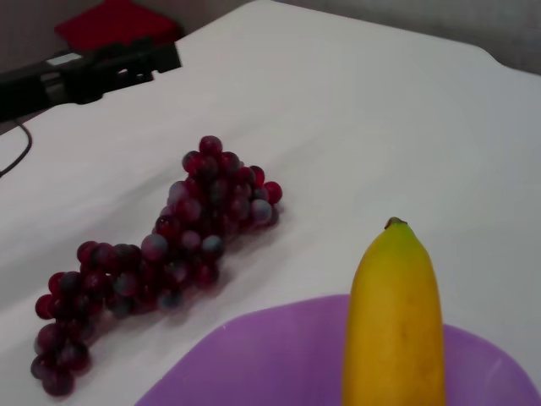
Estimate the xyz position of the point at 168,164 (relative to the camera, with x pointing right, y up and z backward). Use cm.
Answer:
(-12.1, 4.5, -57.8)

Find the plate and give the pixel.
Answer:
(244, 355)

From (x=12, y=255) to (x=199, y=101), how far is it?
0.30 m

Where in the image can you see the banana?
[393, 321]

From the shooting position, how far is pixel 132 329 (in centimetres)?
40.3

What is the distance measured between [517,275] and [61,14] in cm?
122.8

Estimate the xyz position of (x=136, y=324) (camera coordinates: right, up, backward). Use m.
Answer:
(-0.110, -0.095, -0.406)

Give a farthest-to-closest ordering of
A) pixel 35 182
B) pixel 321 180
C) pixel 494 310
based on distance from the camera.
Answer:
pixel 35 182
pixel 321 180
pixel 494 310

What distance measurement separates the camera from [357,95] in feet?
2.01

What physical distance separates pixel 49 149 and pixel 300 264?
1.359 ft

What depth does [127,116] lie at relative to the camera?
691mm

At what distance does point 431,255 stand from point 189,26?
2.868 feet

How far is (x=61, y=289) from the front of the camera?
0.37 m

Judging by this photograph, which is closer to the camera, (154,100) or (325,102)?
(325,102)

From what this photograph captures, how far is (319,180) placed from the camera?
500 mm

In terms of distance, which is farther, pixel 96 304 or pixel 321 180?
pixel 321 180

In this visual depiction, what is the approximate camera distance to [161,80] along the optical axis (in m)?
0.76

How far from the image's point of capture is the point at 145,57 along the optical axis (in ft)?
1.28

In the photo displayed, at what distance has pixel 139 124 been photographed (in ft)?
2.19
